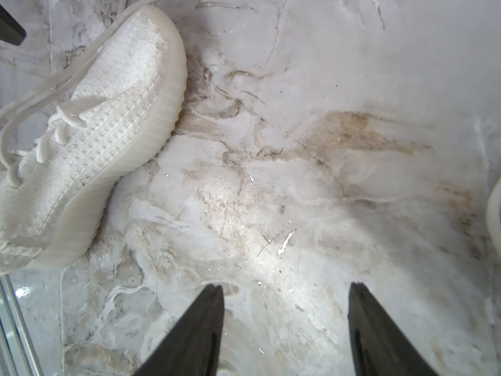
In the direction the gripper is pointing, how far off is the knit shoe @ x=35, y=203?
Close to 8.2cm.
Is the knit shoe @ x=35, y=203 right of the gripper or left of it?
My answer: left.
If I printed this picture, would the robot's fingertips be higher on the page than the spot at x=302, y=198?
No.
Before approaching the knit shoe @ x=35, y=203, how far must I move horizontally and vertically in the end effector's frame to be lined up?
You'd move 18.1cm left and 2.3cm down.
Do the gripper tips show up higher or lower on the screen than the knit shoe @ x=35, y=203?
In the shot, the gripper tips appear lower than the knit shoe @ x=35, y=203.
